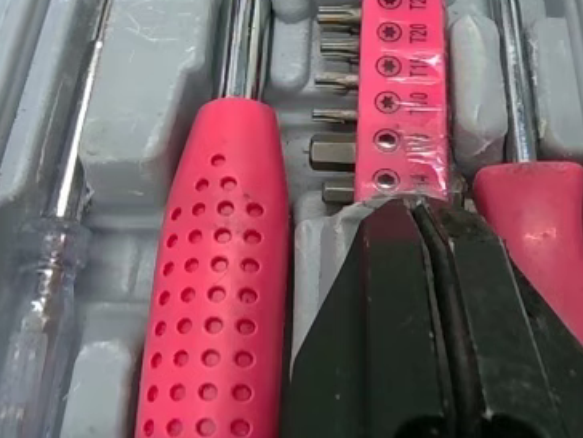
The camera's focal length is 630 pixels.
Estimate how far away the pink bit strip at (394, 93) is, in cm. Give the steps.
Actual size ≈ 1.6 cm
Opposite edges: (357, 93), (447, 93)
Size in pixels = 447 − 357 = 90 px
Depth = focal length × actual size ÷ size in pixels = 630 × 1.6 ÷ 90 = 11.2 cm
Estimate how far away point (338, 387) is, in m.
0.062
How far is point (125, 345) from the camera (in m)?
0.099
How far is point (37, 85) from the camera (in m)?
0.112
